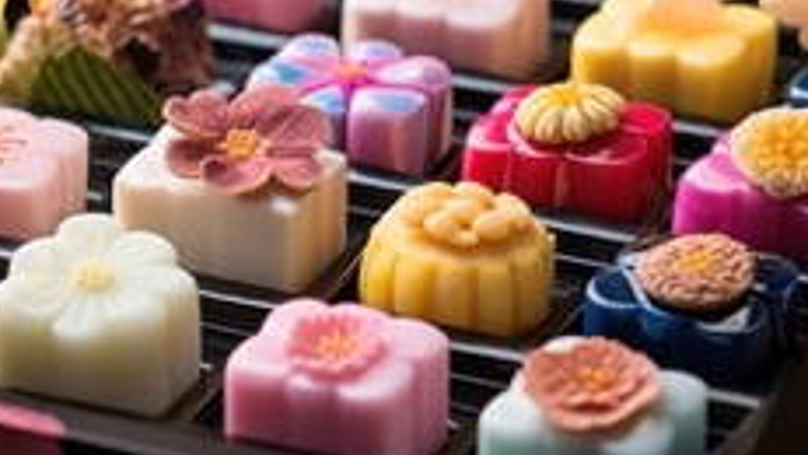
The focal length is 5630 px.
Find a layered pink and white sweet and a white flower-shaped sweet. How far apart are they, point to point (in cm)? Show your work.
Layered pink and white sweet: at (239, 187), depth: about 88.5 cm
White flower-shaped sweet: at (96, 320), depth: about 84.9 cm
Offset across the image: about 3.0 cm
Depth offset = 88.5 - 84.9 = 3.6 cm
Distance = sqrt(offset across the image^2 + depth offset^2) = sqrt(3.0^2 + 3.6^2) = 4.7 cm
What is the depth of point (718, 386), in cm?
85.3
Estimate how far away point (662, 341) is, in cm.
85.7
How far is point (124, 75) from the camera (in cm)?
94.2
